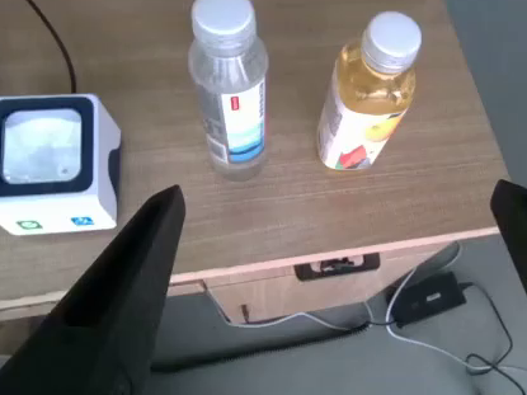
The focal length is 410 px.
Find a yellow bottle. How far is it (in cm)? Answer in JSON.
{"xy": [367, 94], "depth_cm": 31.1}
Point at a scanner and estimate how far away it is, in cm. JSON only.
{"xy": [42, 163], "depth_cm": 35.8}
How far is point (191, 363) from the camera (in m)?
1.033
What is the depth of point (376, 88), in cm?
30.7
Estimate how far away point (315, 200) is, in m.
0.436
